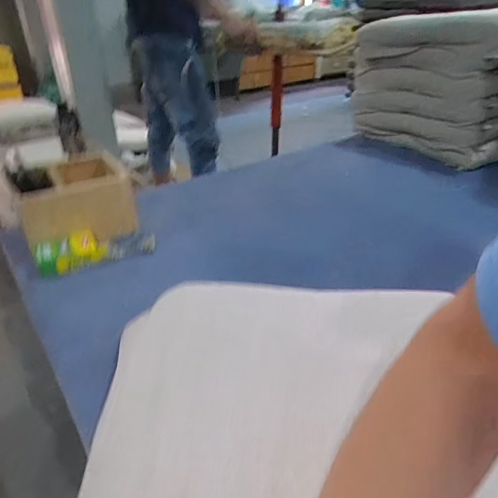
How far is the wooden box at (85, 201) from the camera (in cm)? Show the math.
Edges: (17, 202), (136, 202)
True size ≈ 25.5 cm
Size in pixels = 136 - 17 = 119 px
Focal length ≈ 410 px
Distance from the camera = focal length · true size / size in pixels = 410 · 25.5 / 119 = 87.9 cm
